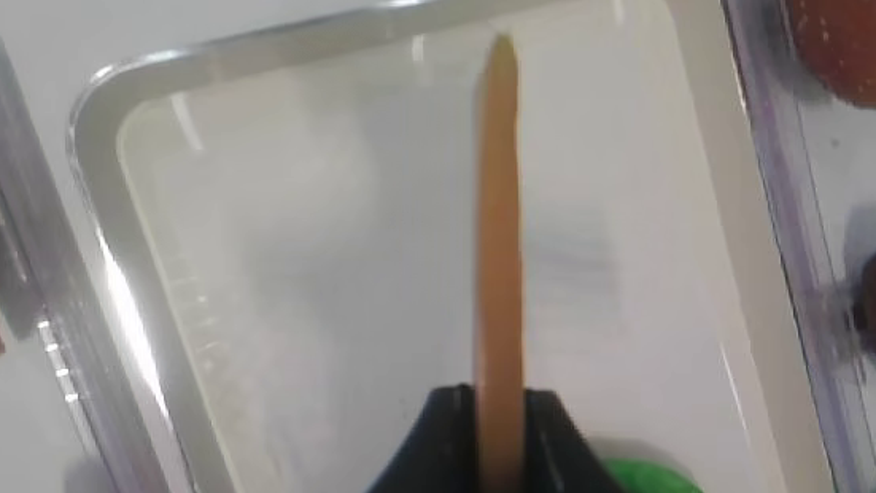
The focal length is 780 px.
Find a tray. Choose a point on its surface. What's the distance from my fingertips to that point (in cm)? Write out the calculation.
Where the fingertips would meet: at (496, 421), depth ≈ 12.1 cm
Tray: at (277, 177), depth ≈ 30.6 cm
Forward = object depth - fingertip depth = 30.6 - 12.1 = 18.5 cm
Right of the fingertips ≈ -8.4 cm
Down from the fingertips ≈ -5.3 cm
Distance = √(forward² + right² + down²) = √(18.5² + (-8.4)² + (-5.3)²) = 21.0 cm
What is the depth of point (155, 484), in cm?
29.6
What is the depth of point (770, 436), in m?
0.369
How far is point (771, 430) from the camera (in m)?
0.368
